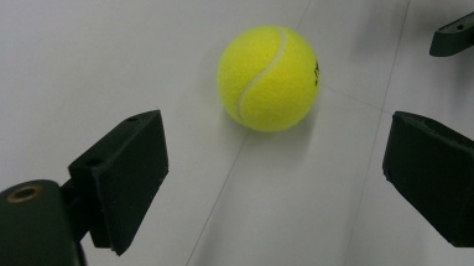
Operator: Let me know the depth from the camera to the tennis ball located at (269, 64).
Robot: approximately 6 in
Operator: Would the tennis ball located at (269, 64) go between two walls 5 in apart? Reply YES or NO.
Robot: YES
